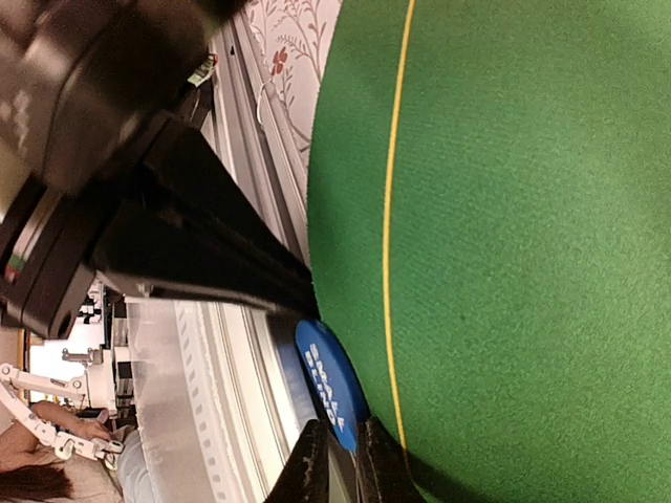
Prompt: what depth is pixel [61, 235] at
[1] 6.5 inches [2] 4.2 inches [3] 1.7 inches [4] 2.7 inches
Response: [4]

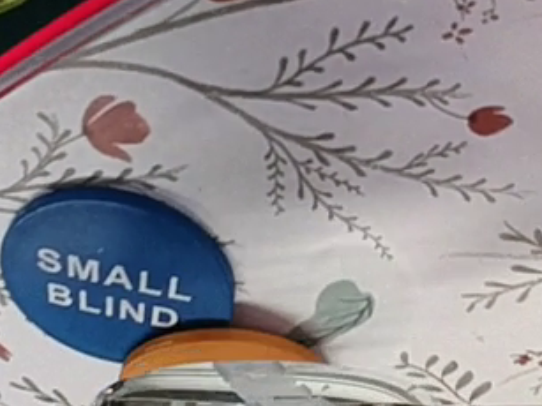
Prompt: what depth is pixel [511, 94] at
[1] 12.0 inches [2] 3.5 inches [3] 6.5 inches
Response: [2]

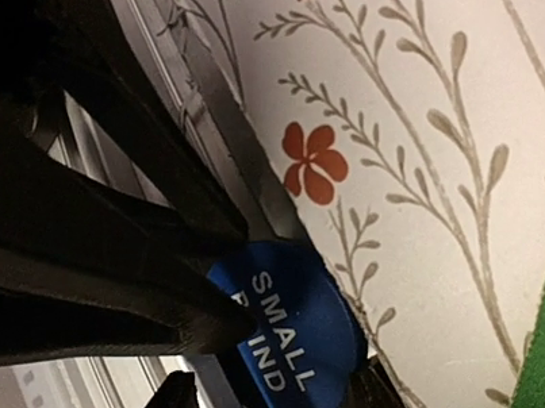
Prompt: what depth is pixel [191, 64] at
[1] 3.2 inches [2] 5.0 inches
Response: [2]

